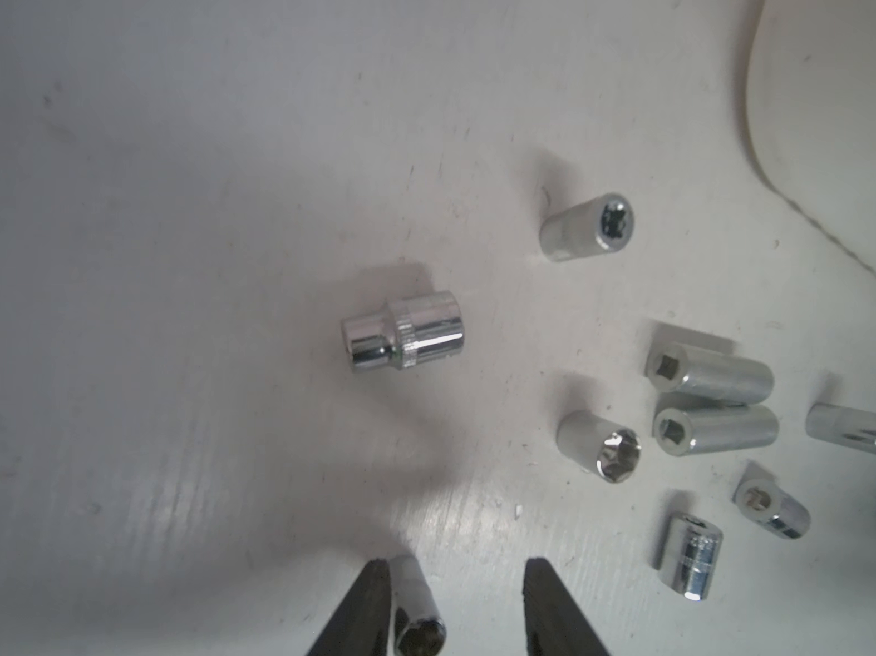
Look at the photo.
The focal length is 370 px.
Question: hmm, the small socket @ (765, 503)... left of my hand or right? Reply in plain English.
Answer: In the photo, the small socket @ (765, 503) is found to the right of the gripper.

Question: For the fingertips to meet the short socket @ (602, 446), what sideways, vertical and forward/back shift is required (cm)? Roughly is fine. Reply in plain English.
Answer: The TCP reaches the short socket @ (602, 446) after a tool-frame translation of 5 centimetres to the right, 1 centimetre up and 3 centimetres forward.

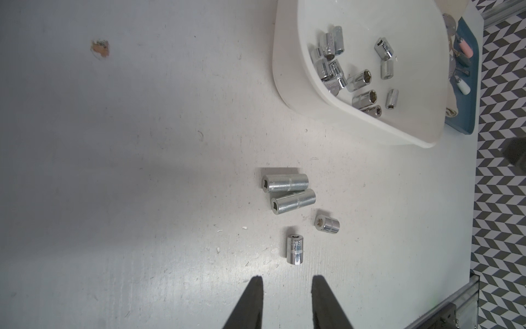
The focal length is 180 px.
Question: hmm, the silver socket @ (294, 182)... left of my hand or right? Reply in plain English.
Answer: In the photo, the silver socket @ (294, 182) is found to the right of the gripper.

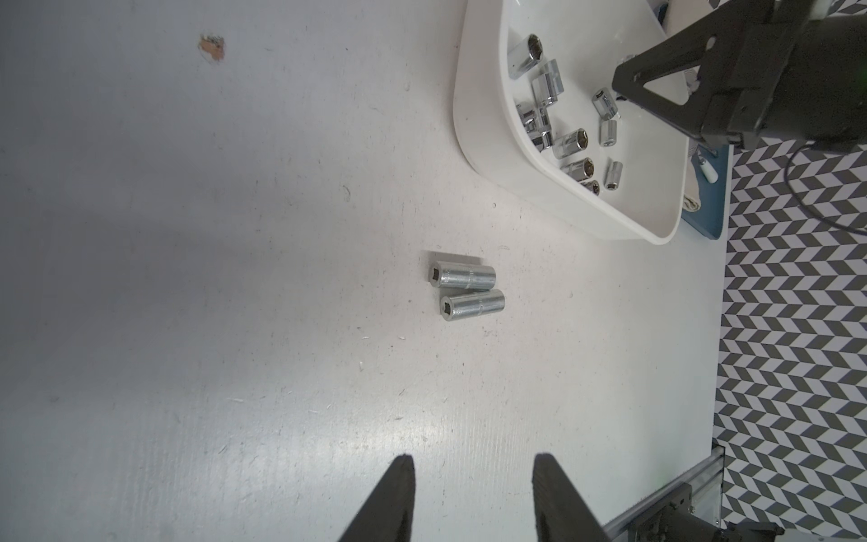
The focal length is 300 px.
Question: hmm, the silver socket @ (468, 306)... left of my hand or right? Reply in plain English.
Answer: In the photo, the silver socket @ (468, 306) is found to the right of the gripper.

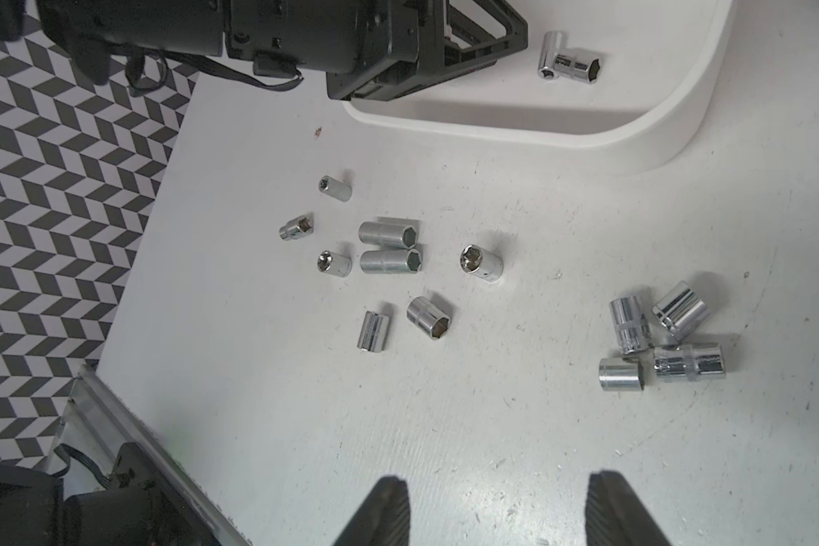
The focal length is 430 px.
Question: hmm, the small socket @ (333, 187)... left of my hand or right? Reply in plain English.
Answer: In the photo, the small socket @ (333, 187) is found to the left of the gripper.

